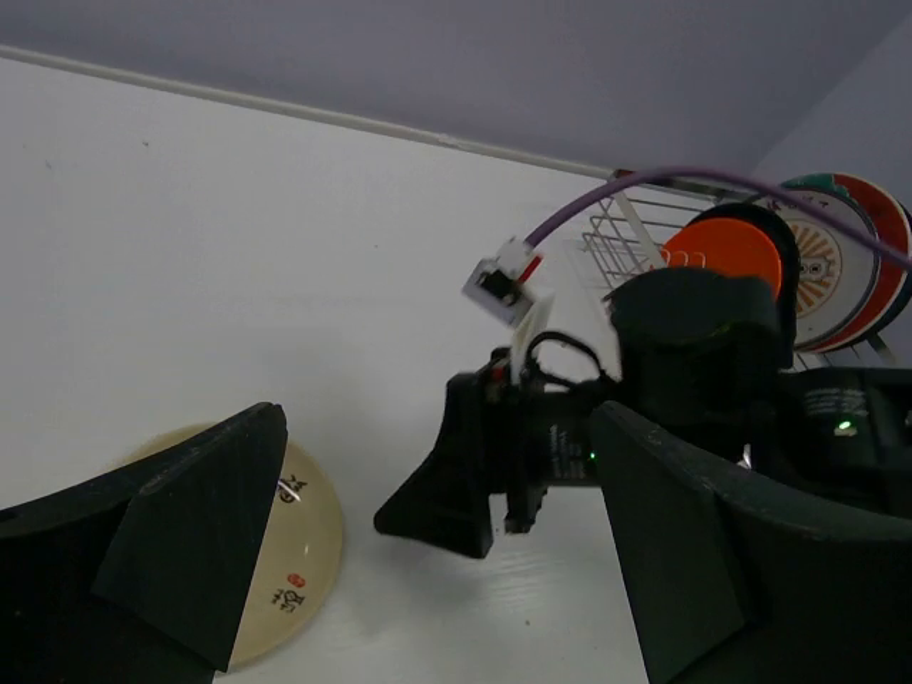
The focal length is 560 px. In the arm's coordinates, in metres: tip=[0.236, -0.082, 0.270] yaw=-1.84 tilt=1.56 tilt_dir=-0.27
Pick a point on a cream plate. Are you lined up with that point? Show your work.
Cream plate: pixel (295, 573)
Spot straight below the gripper: (291, 621)
Offset right in the image ≈ -0.001 m
Offset up in the image ≈ 0.029 m
Image right, in the arm's axes = (cos(yaw), sin(yaw)) = (cos(-1.84), sin(-1.84)) = (-0.266, -0.964)
Image up, in the arm's axes = (-sin(yaw), cos(yaw)) = (0.964, -0.266)
Move = offset right × image right + offset up × image up = -0.001 × (-0.266, -0.964) + 0.029 × (0.964, -0.266) = (0.028, -0.007) m
Goal = tip + move = (0.236, -0.082) + (0.028, -0.007) = (0.264, -0.089) m
Length of the move = √(0.028² + (-0.007)²) = 0.029 m
Lined up (within 0.02 m)? 0.029 ≥ 0.02, so no
